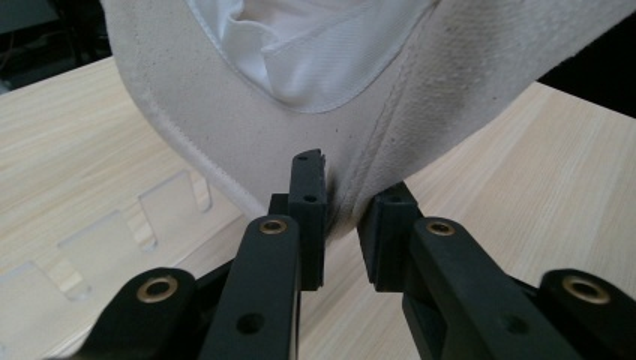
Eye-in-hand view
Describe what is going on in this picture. A black two-fingered gripper is holding the edge of an off-white fabric item with a smooth white lining. Below it is a light wood-grain surface, with a clear plastic piece with notches lying to the left. The background at the top corners is dark.
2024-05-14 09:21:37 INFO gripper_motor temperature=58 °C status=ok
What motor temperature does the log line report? 58 °C
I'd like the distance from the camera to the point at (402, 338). 18.9 centimetres.
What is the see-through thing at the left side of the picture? It is a clear plastic piece with notches, which looks like a rack or holder.
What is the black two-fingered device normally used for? It is used for grasping and holding objects.
